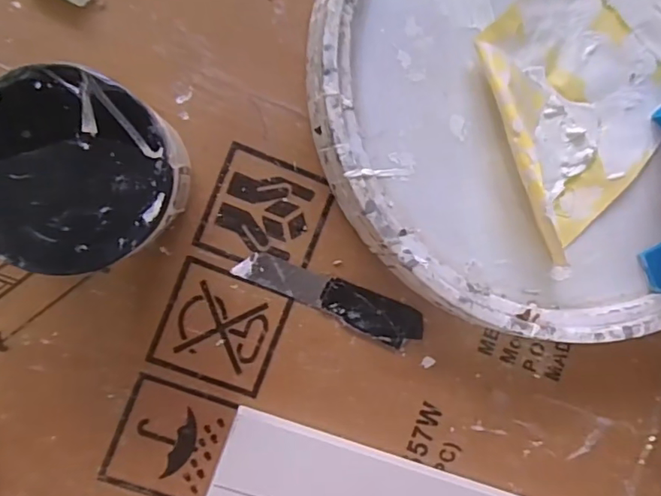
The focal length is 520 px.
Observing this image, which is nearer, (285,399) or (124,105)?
(124,105)

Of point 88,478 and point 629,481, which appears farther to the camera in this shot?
point 629,481

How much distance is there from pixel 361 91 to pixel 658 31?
0.175 meters

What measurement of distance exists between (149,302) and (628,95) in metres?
0.293

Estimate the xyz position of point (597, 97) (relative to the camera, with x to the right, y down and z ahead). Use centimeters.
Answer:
(15.1, -8.6, 29.0)

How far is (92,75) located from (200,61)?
0.290 feet

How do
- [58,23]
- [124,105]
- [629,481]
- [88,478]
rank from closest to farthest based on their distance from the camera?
1. [124,105]
2. [58,23]
3. [88,478]
4. [629,481]

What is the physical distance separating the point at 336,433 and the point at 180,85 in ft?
0.699

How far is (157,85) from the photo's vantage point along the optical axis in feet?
0.890

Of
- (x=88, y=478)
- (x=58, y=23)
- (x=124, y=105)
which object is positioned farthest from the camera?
(x=88, y=478)

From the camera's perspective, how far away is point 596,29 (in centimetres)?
28.4

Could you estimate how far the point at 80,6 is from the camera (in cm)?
25.6

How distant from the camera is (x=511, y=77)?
0.260 m

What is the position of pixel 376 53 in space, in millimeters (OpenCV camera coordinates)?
(24, -103, 268)

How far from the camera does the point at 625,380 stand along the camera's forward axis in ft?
1.089

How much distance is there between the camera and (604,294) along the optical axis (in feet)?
0.996

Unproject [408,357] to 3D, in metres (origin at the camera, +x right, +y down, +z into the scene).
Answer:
(0.045, 0.064, 0.311)

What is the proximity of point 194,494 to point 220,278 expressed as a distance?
4.75 inches

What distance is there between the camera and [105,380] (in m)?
0.284

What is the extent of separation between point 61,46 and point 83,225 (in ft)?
0.373

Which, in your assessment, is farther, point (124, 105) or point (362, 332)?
point (362, 332)

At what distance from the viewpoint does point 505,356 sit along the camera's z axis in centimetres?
32.0

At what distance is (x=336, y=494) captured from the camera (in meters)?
0.299
